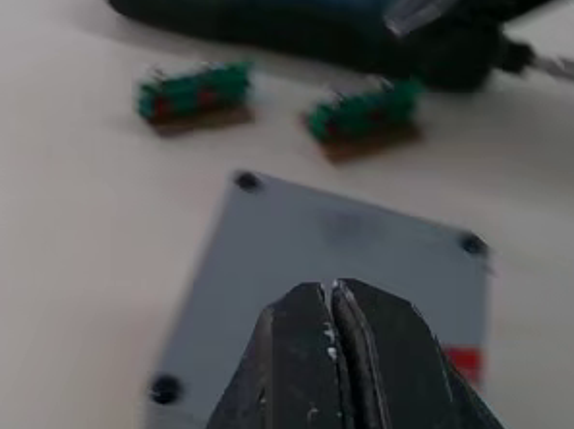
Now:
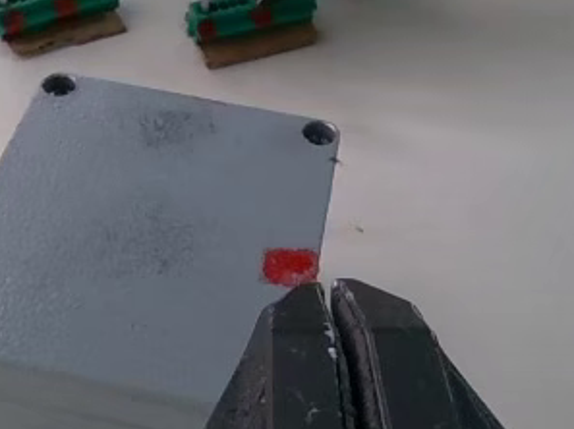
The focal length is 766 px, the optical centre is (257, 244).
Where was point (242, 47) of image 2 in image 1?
[356, 146]
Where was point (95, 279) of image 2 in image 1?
hidden
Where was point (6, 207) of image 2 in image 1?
[215, 289]
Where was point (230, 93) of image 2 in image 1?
[351, 188]
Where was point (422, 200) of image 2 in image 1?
[525, 301]
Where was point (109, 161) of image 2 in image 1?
[297, 255]
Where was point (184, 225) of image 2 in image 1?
hidden
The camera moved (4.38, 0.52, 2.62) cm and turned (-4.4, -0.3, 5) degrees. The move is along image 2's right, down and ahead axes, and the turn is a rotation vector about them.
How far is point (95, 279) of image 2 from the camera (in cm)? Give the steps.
In image 1: hidden, so can't triangulate
Depth by eye ≈ 15.0 cm
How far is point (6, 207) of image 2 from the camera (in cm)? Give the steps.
In image 1: (215, 289)
Lens distortion: small
With the camera's turn undone = (215, 289) rotated by (4.4, 0.3, -5) degrees = (221, 233)
Shift in x = 221 - 6 = 215 px
Pixels from centre = 221 - 257 = -36 px
Depth = (focal length · move right - pixels from centre · move ahead) / shift = (766 · 4.38 - (-36) · 2.62) / 215 = (3355.08 - (-94.32)) / 215 = 3449.4 / 215 = 16.0 cm
